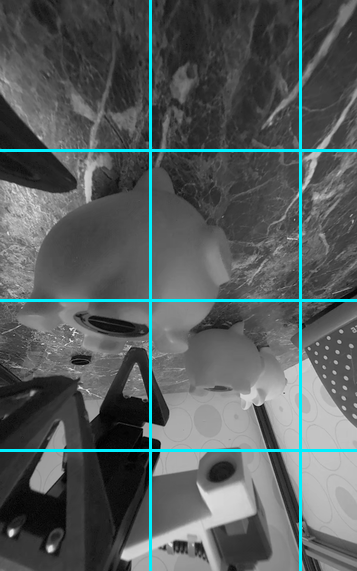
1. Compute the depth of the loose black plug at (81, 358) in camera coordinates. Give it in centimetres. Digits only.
38.6
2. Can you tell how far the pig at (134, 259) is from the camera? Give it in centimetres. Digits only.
9.7
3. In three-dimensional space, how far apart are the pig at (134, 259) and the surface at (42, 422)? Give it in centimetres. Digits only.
7.1
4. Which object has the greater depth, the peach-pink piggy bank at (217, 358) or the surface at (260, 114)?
peach-pink piggy bank at (217, 358)
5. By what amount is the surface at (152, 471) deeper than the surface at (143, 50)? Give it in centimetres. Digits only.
7.1
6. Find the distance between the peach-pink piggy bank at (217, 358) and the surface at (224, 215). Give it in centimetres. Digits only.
20.9
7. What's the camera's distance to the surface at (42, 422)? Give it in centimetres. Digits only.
7.1
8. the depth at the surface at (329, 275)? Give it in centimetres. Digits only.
27.5
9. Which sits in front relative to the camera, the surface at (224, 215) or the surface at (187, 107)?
surface at (187, 107)
